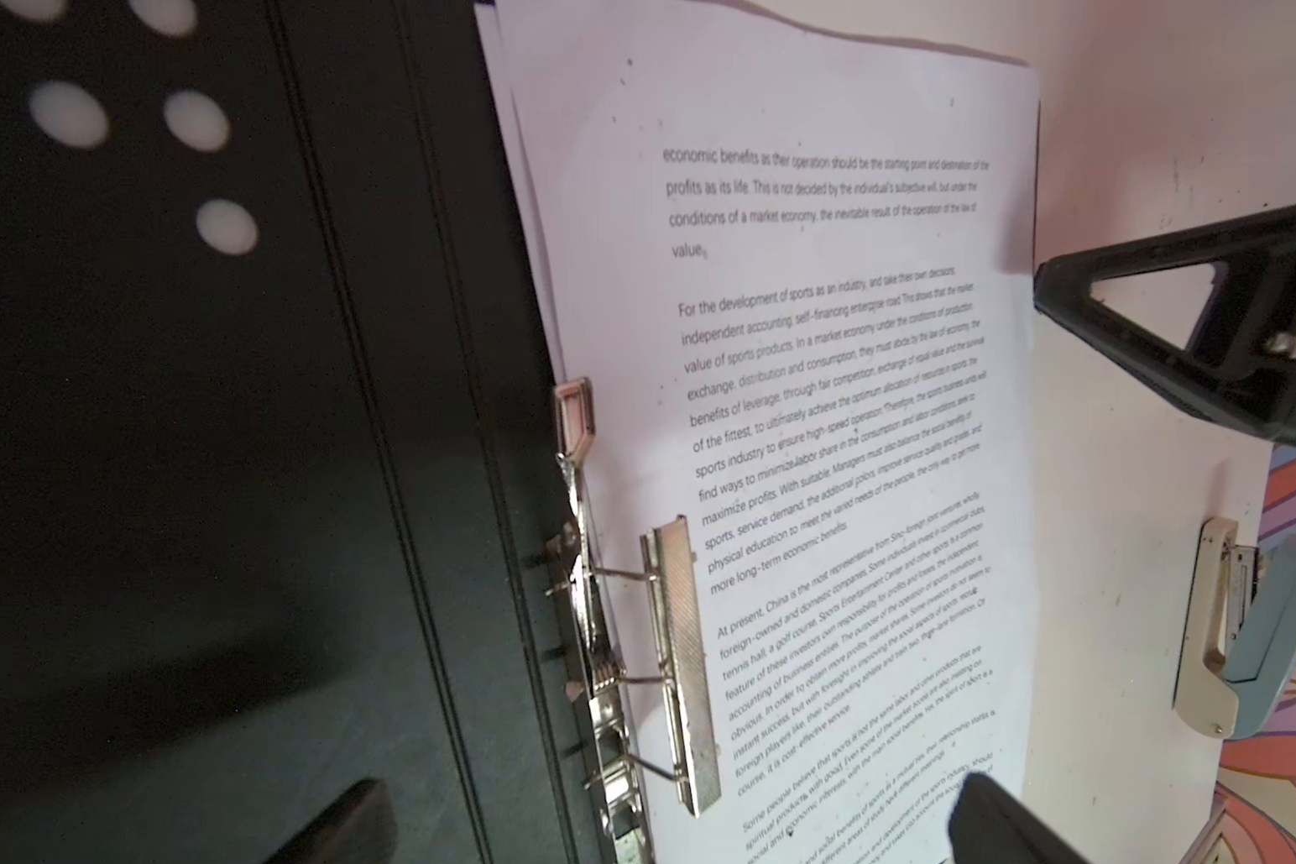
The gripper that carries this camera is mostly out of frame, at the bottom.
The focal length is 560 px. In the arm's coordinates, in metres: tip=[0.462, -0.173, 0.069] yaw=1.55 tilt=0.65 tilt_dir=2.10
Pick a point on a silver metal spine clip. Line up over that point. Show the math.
Silver metal spine clip: pixel (615, 767)
Spot straight below the gripper: (539, 691)
Error right in the picture: about 0.021 m
Error up in the picture: about -0.026 m
Picture right, in the arm's axes = (cos(yaw), sin(yaw)) = (cos(1.55), sin(1.55)) = (0.021, 1.000)
Picture up, in the arm's axes = (-sin(yaw), cos(yaw)) = (-1.000, 0.021)
Move = error right * picture right + error up * picture up = 0.021 * (0.021, 1.000) + (-0.026) * (-1.000, 0.021) = (0.026, 0.020) m
New position = tip + move = (0.462, -0.173) + (0.026, 0.020) = (0.488, -0.153) m
Distance to move = sqrt(0.026^2 + 0.020^2) = 0.033 m
Lined up before moving (within 0.02 m)? 0.033 >= 0.02, so no
